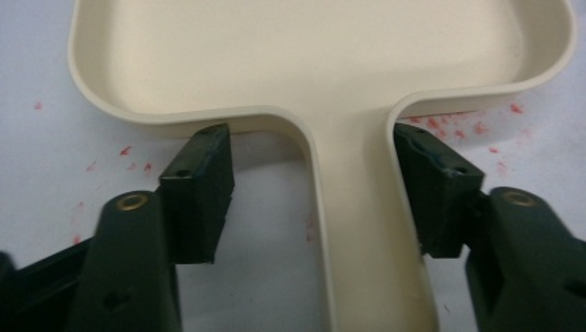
Q1. At what distance from the camera does the dustpan handle at column 369, row 228 appear? Roughly is fine.
A1. Around 91 millimeters.

Q2. At what distance from the camera does point column 478, row 145 appear? Roughly is fine.
A2. Around 110 millimeters.

Q3. At what distance from the camera does point column 369, row 195 appear? Roughly is fine.
A3. Around 94 millimeters.

Q4. At what distance from the camera does point column 314, row 53 appear? Roughly is fine.
A4. Around 111 millimeters.

Q5. At what distance from the camera does point column 382, row 174 appear? Roughly is fine.
A5. Around 95 millimeters.

Q6. At what distance from the camera does point column 198, row 244 appear? Roughly is fine.
A6. Around 71 millimeters.

